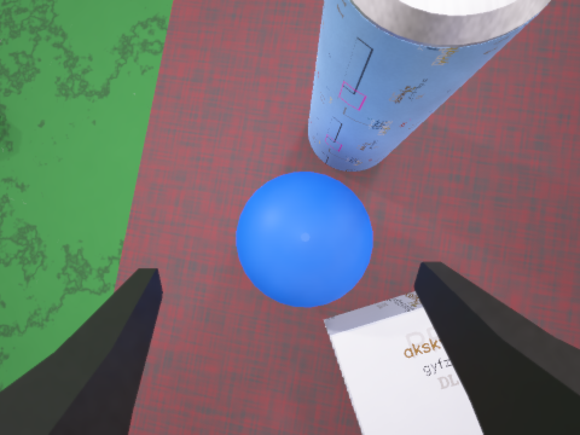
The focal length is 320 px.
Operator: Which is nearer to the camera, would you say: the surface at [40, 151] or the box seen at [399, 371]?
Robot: The box seen at [399, 371]
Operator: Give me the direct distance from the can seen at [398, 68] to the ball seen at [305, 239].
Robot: 2.8 inches
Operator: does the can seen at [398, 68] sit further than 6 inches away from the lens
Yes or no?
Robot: No
